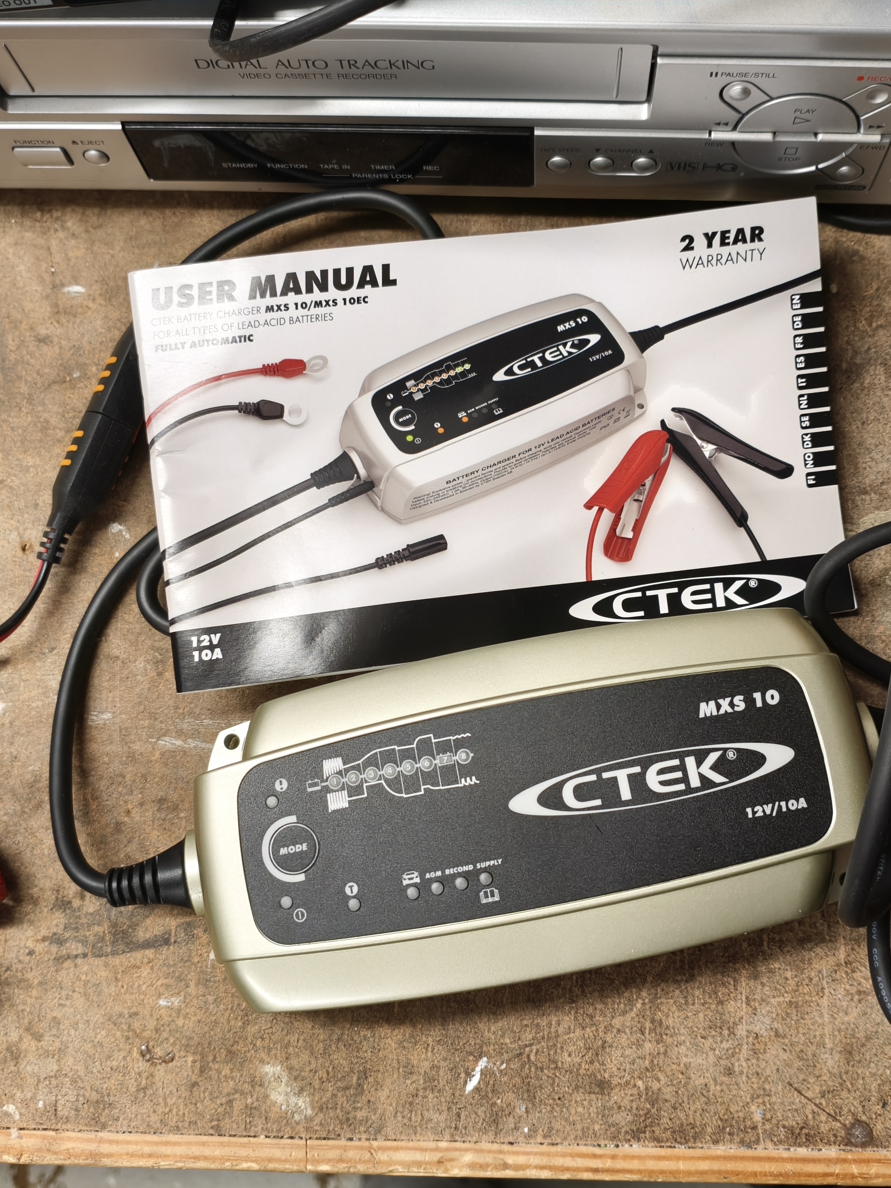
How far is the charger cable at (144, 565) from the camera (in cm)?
36.3
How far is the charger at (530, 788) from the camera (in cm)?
33.7
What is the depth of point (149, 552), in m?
0.35
